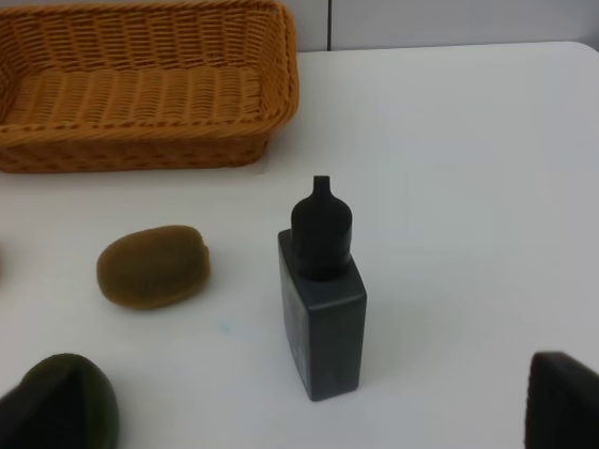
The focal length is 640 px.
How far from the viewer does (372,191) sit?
53.7cm

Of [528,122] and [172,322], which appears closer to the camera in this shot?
[172,322]

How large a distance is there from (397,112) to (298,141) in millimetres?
101

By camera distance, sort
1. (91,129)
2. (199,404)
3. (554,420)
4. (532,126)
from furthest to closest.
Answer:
(532,126), (91,129), (199,404), (554,420)

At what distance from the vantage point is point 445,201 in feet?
1.730

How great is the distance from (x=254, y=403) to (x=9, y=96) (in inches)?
15.34

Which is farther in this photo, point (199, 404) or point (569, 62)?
point (569, 62)

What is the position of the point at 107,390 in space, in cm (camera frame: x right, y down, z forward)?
(-11.4, 9.9, 38.2)

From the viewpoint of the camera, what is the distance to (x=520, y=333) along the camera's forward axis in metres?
0.439

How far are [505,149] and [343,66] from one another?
0.192 m

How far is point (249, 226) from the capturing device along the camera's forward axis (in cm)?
51.3

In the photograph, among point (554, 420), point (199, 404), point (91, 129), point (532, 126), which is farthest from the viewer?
point (532, 126)

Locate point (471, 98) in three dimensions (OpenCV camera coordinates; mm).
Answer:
(164, -120, 623)

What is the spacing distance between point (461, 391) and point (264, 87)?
0.337 metres

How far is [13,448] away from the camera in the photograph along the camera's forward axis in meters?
0.100

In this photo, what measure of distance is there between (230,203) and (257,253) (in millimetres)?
60

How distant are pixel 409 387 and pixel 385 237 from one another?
0.128 meters

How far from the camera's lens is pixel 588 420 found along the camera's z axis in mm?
106

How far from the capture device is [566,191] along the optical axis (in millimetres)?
532

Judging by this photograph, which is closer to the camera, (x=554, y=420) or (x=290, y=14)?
(x=554, y=420)

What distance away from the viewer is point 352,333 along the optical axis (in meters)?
0.357

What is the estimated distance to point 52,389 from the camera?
11.4 cm

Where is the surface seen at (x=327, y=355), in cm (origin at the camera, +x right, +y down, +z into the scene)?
(1.6, 7.4, 36.6)
